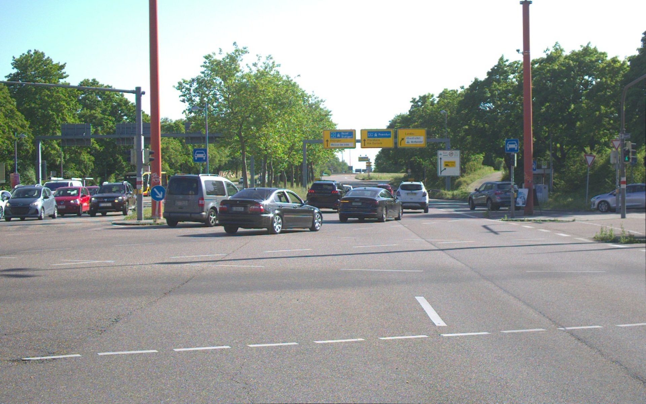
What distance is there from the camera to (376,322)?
510 inches

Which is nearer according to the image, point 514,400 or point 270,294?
point 514,400

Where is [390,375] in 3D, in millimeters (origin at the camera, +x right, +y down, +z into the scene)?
(573, 1455, 9506)

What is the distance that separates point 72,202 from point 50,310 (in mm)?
43932

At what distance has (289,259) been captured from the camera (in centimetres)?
2309

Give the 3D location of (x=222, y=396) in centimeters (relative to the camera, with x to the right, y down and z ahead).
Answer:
(-73, 146, 857)

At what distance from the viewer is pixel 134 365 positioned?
32.5ft

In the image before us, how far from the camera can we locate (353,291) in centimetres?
1639

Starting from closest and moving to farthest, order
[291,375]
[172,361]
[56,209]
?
[291,375] < [172,361] < [56,209]

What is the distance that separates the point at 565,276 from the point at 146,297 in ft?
23.6

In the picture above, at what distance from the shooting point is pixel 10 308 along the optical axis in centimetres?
1418

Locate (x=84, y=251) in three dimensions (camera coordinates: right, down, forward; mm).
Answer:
(-5260, 1185, 25619)

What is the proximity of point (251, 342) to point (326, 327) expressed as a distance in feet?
4.16

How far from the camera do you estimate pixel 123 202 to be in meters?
54.3

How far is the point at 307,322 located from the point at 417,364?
3090mm

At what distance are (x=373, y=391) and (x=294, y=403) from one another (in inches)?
27.9

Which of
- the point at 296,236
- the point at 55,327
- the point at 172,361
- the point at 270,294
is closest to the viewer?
the point at 172,361

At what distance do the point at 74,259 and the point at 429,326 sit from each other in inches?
463

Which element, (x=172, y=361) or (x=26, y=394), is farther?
(x=172, y=361)

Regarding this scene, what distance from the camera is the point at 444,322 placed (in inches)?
512

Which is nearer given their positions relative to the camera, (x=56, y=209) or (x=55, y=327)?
(x=55, y=327)

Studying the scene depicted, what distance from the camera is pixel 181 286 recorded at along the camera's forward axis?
17102mm

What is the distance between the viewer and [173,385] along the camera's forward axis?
9.06m
